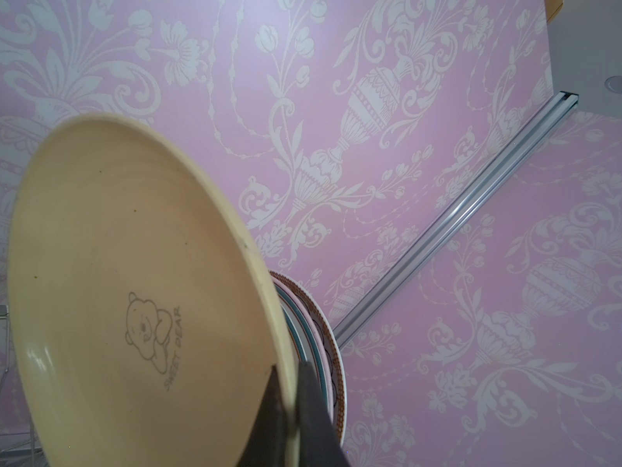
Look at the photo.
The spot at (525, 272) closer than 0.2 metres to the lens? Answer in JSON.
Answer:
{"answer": false}
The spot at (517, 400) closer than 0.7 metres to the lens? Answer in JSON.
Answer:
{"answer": true}
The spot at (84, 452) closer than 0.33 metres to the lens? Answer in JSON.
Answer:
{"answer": true}
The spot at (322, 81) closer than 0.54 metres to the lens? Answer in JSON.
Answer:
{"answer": true}
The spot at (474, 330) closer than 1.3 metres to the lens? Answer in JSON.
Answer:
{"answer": true}
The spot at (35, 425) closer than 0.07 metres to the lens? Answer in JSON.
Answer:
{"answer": false}
